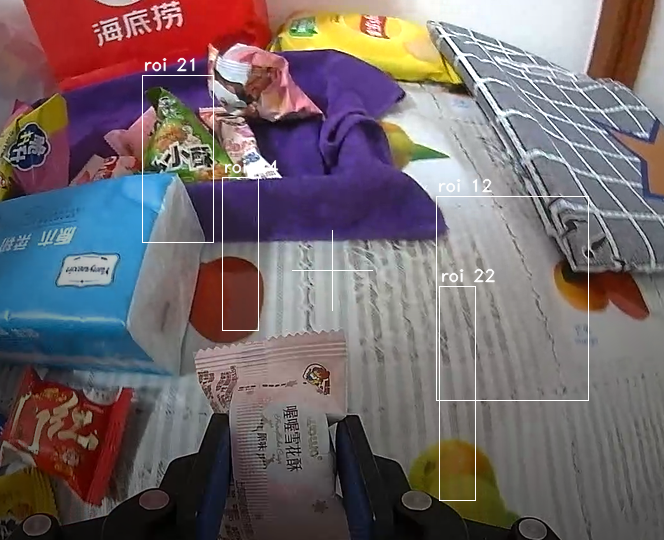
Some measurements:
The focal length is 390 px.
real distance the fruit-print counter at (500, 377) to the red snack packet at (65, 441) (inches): 7.8
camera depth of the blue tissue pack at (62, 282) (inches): 5.0
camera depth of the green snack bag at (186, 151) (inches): 7.9
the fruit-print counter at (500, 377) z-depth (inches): 6.6
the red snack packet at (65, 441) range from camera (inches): 4.8
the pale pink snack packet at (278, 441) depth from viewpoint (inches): 3.9
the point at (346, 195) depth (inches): 7.9
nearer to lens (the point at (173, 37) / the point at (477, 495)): point at (477, 495)
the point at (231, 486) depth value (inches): 3.7
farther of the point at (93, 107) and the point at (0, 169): point at (93, 107)
